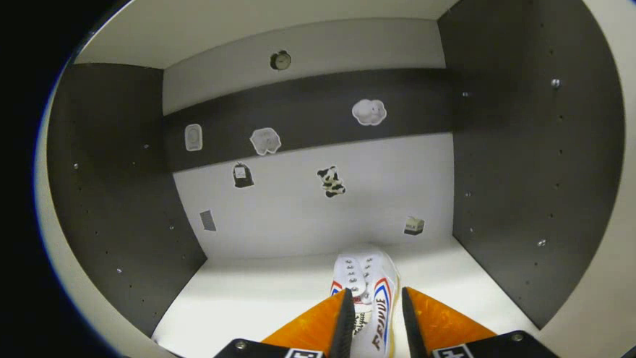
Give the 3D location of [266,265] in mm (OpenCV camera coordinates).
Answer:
(-101, 174, 387)

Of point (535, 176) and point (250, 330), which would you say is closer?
point (535, 176)

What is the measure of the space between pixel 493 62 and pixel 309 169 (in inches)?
11.72

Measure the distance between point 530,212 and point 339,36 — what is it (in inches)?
14.33

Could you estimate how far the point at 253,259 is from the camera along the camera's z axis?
41.3 cm

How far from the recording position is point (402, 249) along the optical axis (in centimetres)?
36.4

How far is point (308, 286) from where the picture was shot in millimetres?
314

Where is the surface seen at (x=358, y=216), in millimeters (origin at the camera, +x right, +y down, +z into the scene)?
(65, 70, 371)

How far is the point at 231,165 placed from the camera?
36.2cm

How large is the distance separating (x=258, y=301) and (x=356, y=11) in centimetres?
50.7

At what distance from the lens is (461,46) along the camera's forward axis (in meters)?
0.212

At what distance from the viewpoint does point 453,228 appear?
35.6 centimetres

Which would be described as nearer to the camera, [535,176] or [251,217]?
[535,176]

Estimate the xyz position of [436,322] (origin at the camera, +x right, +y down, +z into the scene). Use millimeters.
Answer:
(53, 82, 82)

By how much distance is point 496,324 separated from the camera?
0.148 meters

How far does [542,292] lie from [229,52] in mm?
550

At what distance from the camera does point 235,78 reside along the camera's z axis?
0.321 meters

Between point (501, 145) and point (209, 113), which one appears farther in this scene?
point (209, 113)

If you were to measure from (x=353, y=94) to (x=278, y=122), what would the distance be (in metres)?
0.120

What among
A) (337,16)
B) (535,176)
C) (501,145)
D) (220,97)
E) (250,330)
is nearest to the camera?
(535,176)

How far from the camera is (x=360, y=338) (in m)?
0.151

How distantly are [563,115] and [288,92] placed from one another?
0.335 metres

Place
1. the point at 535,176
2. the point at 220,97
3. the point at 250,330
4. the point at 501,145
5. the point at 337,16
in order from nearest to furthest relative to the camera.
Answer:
the point at 535,176 < the point at 501,145 < the point at 250,330 < the point at 337,16 < the point at 220,97
